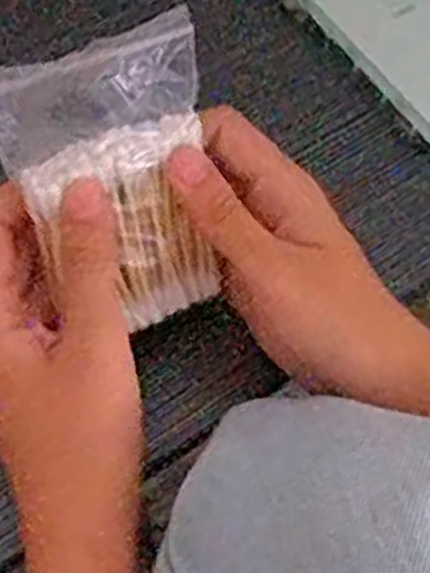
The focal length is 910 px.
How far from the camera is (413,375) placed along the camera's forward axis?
0.317 m

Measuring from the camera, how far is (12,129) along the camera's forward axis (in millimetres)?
304

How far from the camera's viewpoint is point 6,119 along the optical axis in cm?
30.3

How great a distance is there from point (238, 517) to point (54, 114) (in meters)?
0.146

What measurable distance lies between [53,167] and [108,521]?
4.66 inches

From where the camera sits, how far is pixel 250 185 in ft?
1.094

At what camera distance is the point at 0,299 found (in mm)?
297

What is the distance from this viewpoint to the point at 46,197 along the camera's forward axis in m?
0.301

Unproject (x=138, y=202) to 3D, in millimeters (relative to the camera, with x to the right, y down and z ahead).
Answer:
(-27, -30, 323)

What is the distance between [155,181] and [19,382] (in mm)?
87

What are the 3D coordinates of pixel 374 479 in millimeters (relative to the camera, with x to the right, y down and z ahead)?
(47, 57, 267)

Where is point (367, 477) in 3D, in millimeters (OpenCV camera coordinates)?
(45, 57, 268)

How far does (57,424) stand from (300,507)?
8.3 cm

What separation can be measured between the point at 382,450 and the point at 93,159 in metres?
0.134

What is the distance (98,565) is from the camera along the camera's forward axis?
28.7 centimetres

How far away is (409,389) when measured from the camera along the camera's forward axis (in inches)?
12.44

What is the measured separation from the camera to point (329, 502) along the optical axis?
26.6cm

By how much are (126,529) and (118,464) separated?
22 millimetres
